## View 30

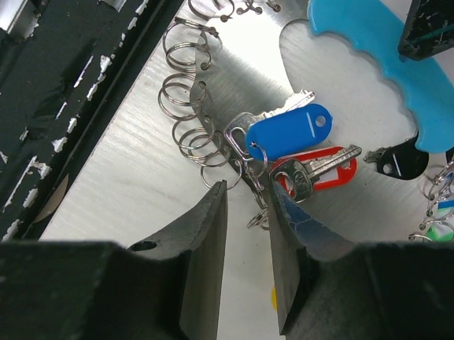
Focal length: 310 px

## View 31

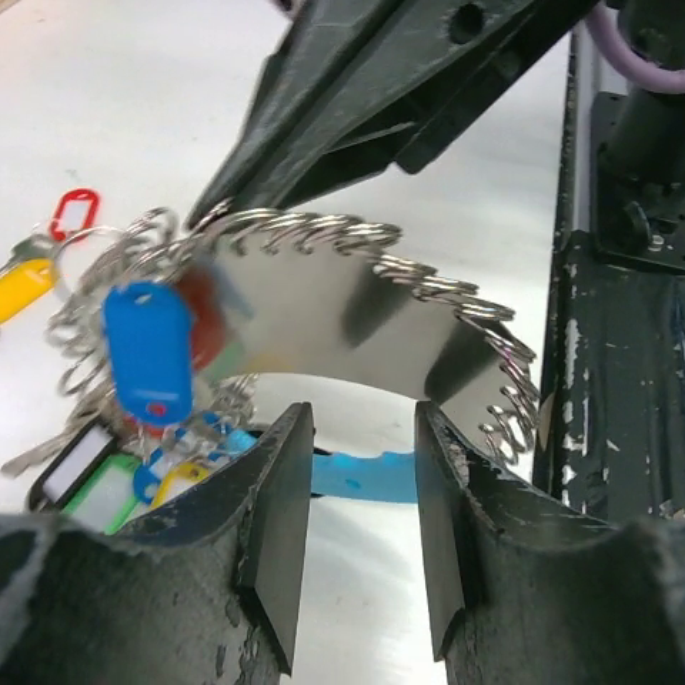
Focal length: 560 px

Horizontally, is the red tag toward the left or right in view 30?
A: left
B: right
B
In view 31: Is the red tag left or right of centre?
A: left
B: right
A
